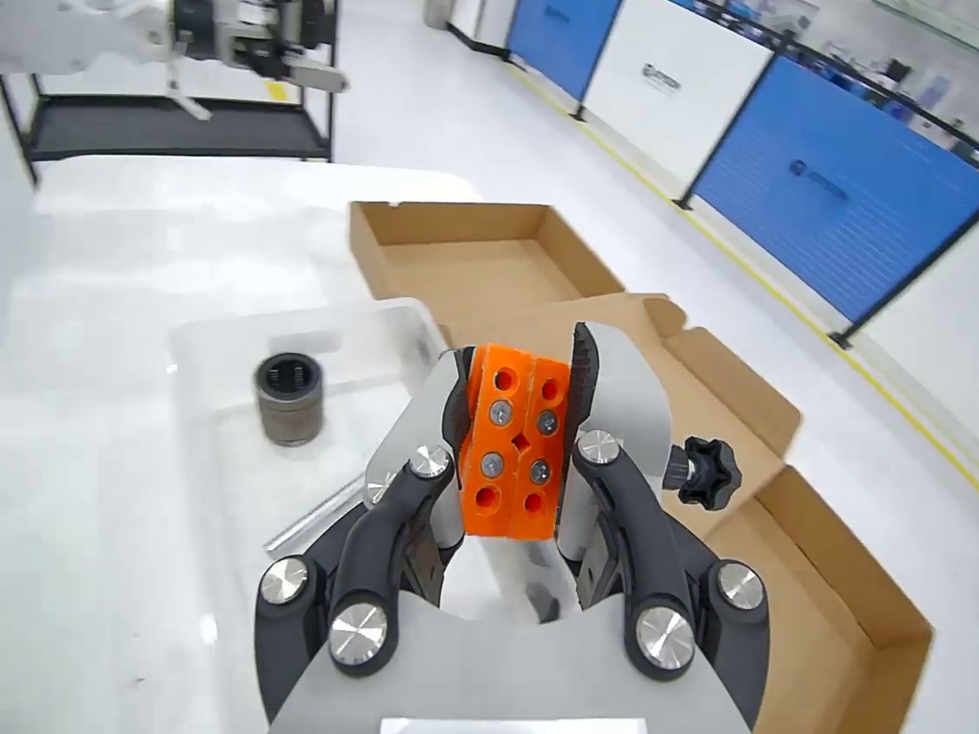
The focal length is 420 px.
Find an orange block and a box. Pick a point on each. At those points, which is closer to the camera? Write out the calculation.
Orange block: pixel (511, 468), depth ≈ 11.8 cm
Box: pixel (469, 258), depth ≈ 61.3 cm
Compare the depths: 11.8 < 61.3
Closer to the camera: orange block
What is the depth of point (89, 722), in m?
0.223
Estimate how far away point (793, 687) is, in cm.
36.8
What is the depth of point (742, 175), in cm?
255.3
